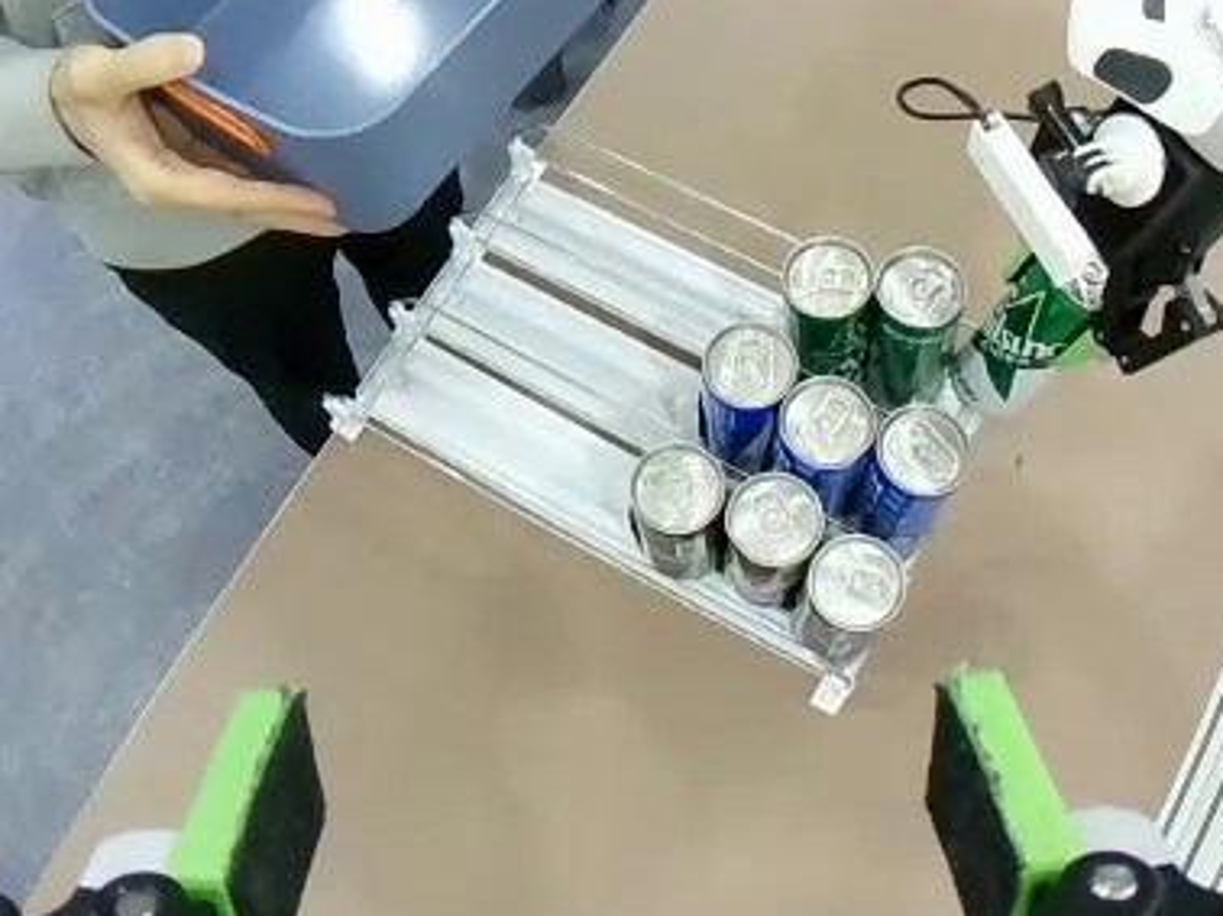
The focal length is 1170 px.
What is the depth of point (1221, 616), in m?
0.684
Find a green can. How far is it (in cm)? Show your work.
Pixel: (920, 296)
Endpoints: (874, 323), (955, 332)
Size in pixels = √((955 − 874)² + (332 − 323)²) = 81 px
Real size ≈ 4.5 cm
Depth = focal length × real size / size in pixels = 1170 × 4.5 / 81 = 65.0 cm
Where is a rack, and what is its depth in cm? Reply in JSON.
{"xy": [538, 370], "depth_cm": 77.7}
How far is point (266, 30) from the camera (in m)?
0.612
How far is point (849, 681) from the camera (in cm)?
67.5
